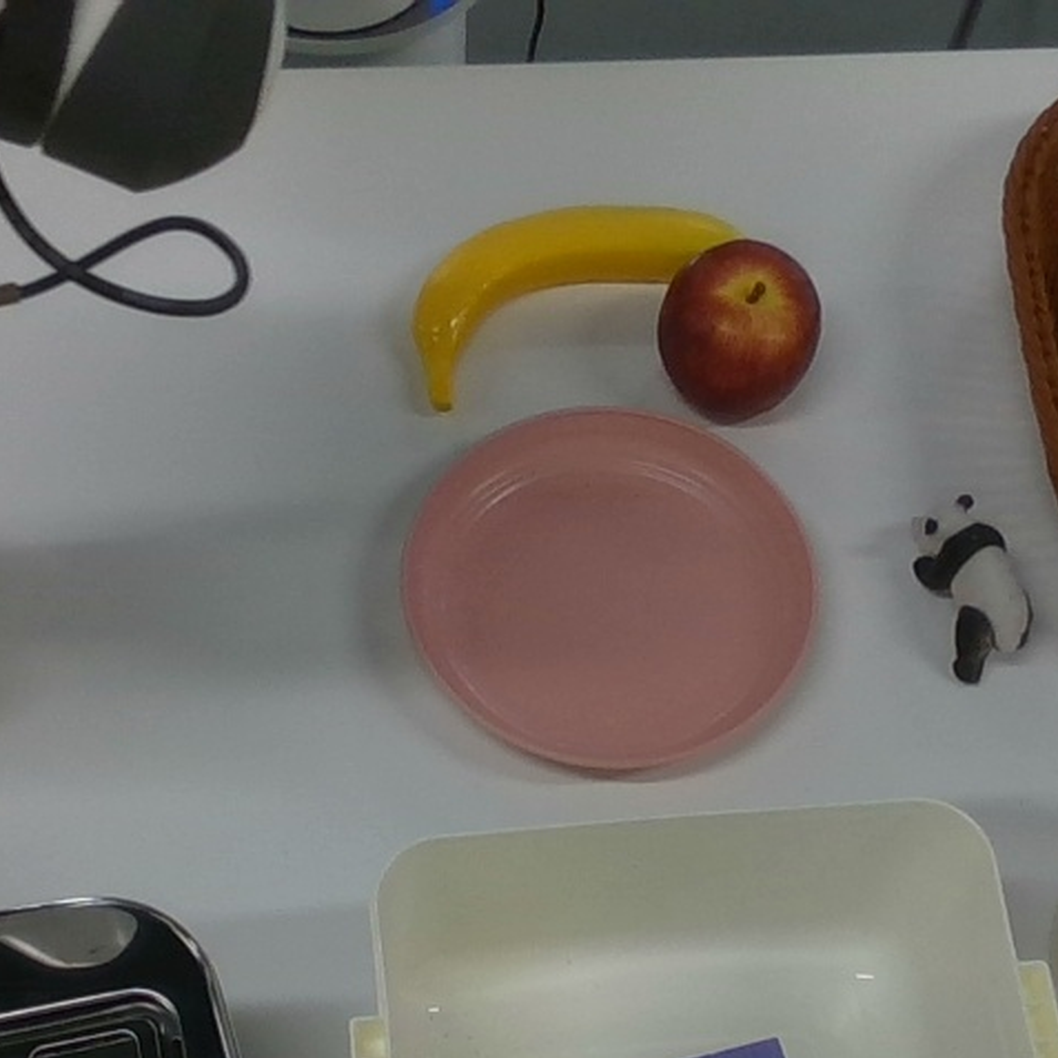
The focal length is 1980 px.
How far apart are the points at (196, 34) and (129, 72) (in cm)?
2.3
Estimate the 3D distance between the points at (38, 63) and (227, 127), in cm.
6.2
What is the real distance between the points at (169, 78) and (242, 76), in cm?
2.6
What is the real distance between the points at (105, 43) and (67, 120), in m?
0.030
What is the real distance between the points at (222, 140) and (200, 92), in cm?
2.9
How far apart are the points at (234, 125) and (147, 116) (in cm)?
3.0
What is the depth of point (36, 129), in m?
0.615
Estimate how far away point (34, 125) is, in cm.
61.1
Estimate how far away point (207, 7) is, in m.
0.591
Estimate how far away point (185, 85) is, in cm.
59.8
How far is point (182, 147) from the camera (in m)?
0.618
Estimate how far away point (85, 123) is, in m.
0.607
